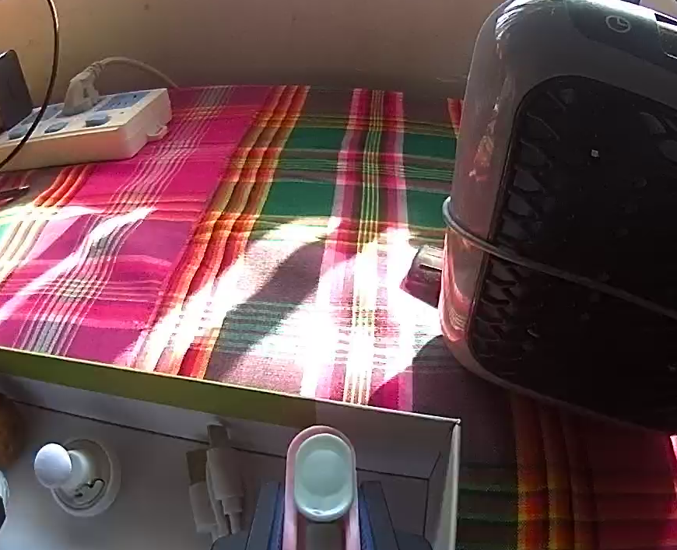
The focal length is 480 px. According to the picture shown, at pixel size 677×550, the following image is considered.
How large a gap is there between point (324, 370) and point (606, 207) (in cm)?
11.0

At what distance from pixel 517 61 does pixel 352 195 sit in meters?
0.164

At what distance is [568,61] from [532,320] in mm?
74

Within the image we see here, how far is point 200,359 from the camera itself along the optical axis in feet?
0.566

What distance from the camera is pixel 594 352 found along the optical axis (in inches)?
4.97

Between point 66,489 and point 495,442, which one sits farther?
point 495,442

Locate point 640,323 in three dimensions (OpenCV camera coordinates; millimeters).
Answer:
(84, 9, 114)

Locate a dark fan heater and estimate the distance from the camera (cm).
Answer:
(629, 212), 10.2 cm

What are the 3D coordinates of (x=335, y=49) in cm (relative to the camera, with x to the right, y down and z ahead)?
(0.0, -20.7, 40.1)

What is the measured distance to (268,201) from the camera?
25.5 centimetres

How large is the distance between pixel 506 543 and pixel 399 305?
0.102m

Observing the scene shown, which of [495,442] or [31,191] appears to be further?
[31,191]

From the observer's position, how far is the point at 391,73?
0.407m

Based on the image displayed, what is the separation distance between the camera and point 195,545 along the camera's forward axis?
11.8 cm

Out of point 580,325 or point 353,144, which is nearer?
point 580,325

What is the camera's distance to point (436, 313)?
191mm

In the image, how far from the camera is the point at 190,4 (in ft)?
1.266

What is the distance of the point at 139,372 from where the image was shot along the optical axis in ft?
0.408
